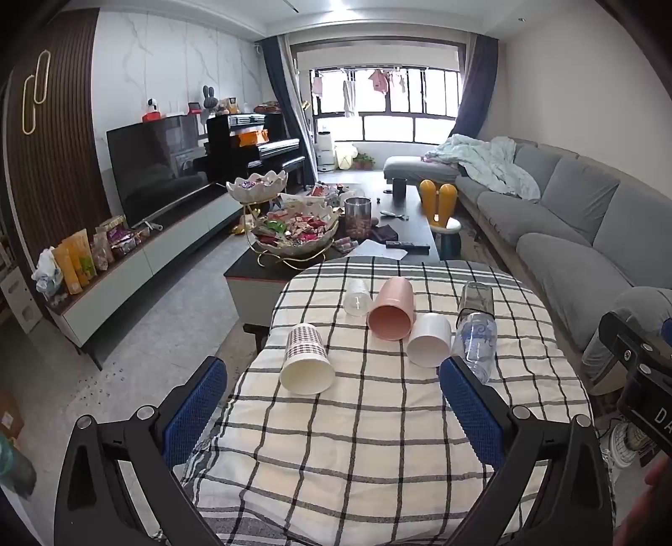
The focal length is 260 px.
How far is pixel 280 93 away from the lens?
105.39 inches

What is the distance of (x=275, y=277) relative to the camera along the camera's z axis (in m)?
0.76

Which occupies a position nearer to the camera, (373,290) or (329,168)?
(373,290)

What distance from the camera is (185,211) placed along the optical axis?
1.65 metres

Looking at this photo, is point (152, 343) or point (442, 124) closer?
point (152, 343)

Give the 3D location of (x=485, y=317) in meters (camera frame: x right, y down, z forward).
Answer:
(0.235, 0.050, 0.347)

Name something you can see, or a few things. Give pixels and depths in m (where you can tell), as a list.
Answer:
- dark tinted glass (477, 298)
- patterned paper cup (305, 363): 0.314 m
- white cup (431, 339): 0.336 m
- dark coffee table (403, 235): 0.943 m
- checked tablecloth (378, 420): 0.301 m
- pink cup (393, 309): 0.404 m

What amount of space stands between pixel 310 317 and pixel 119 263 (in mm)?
1252

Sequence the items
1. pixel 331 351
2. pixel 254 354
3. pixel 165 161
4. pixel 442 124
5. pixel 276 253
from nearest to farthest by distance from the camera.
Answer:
pixel 331 351, pixel 276 253, pixel 254 354, pixel 165 161, pixel 442 124

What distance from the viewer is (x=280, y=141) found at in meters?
2.51

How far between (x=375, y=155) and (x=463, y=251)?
340.4cm

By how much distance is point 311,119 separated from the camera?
387.4cm

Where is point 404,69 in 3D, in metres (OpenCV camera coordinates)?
(1.168, -3.534, 3.005)

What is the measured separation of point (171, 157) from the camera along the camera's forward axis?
1558mm

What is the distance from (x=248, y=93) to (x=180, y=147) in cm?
156.2

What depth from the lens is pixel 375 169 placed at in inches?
167.76

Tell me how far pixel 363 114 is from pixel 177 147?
3.46 m

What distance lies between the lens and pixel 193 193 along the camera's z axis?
195.7 centimetres
